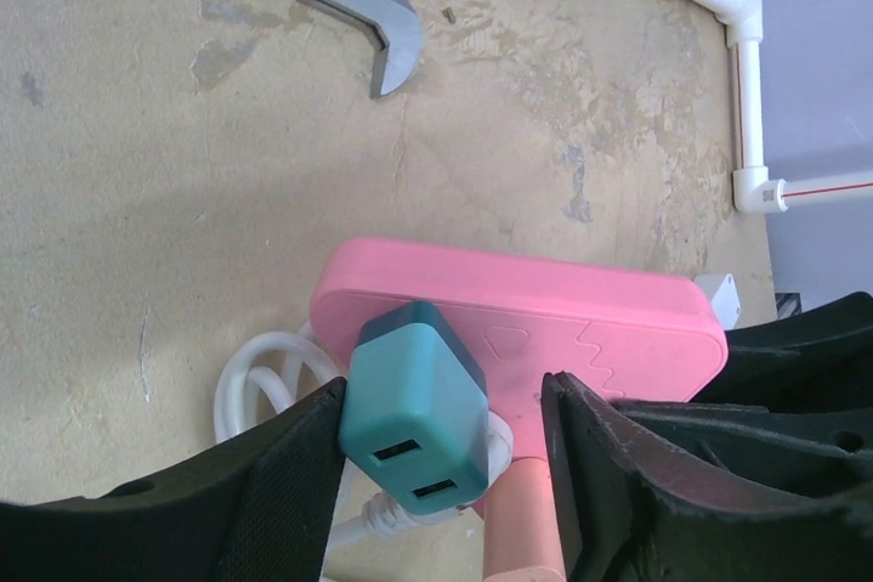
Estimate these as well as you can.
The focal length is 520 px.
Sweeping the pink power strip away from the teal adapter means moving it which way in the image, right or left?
Right
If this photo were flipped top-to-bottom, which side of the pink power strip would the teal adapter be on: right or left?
Left
